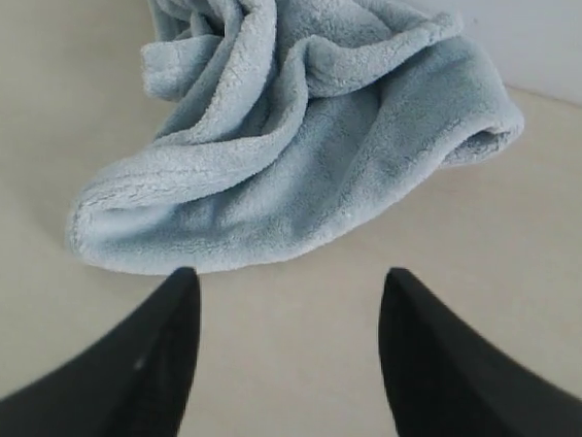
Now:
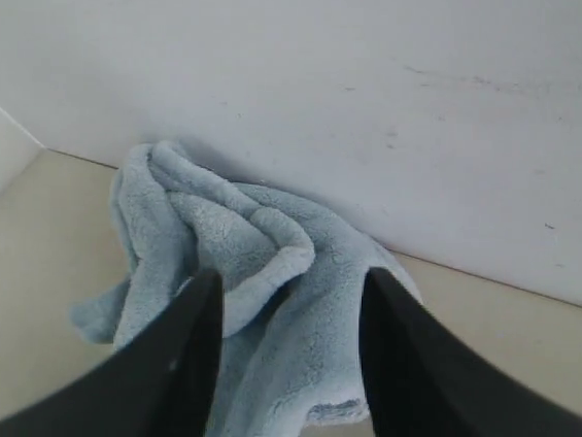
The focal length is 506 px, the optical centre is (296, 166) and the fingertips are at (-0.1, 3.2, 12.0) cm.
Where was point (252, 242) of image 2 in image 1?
[369, 17]
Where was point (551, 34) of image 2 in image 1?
out of view
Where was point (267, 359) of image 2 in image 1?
[407, 105]
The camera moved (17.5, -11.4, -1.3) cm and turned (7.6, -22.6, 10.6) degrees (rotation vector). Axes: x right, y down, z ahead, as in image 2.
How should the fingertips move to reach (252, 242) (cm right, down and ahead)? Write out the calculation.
In image 1: (369, 17)
Lens distortion: small
With the camera's turn undone = (369, 17) rotated by (-7.6, 22.6, -10.6) degrees = (562, 41)
Parallax in x = 562 - 252 = 310 px
Pixels from centre = 562 - 296 = 266 px
Depth = (focal length * move right - pixels from centre * move ahead) / parallax = (506 * 17.5 - 266 * (-1.3)) / 310 = (8855 - (-345.8)) / 310 = 9200.8 / 310 = 29.7 cm
Right of the camera = (x - centre x) * depth / focal length = (252 - 296) * 29.7 / 506 = -2.6 cm
Down from the camera = (y - centre y) * depth / focal length = (242 - 166) * 29.7 / 506 = 4.5 cm
Offset = (right, down, depth) - fingertips = (-2.6, 4.5, 29.7) - (-0.1, 3.2, 12.0) = (-2.5, 1.3, 17.7) cm
Would closing now pinch that exact spot? no
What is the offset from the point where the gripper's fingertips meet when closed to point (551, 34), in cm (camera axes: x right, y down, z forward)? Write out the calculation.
In image 1: out of view, so can't triangulate
Depth by eye ≈ 15.8 cm
Right of the camera = (x - centre x) * depth / focal length = (551 - 296) * 15.8 / 506 = 8.0 cm
Down from the camera = (y - centre y) * depth / focal length = (34 - 166) * 15.8 / 506 = -4.1 cm
Offset = (right, down, depth) - fingertips = (8.0, -4.1, 15.8) - (-0.1, 3.2, 12.0) = (8.1, -7.3, 3.8) cm
Would closing now pinch that exact spot? no
